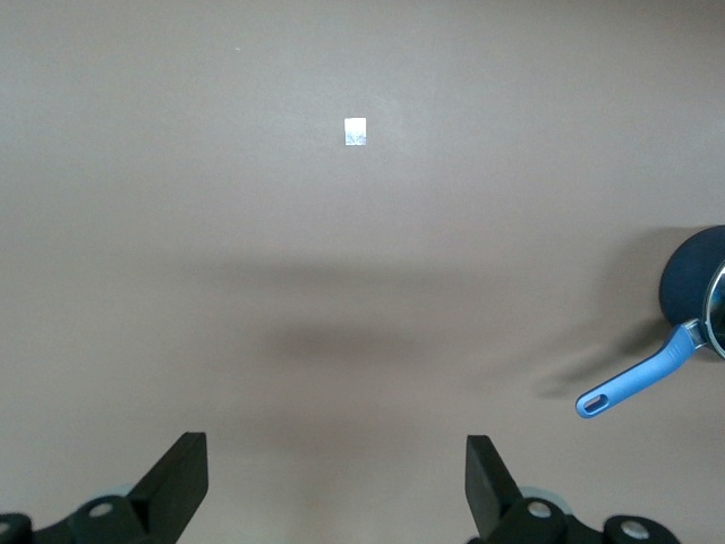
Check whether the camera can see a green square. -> no
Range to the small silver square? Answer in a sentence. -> The small silver square sits about 51.2 cm away.
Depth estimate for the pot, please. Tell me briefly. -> About 51.0 cm from the camera.
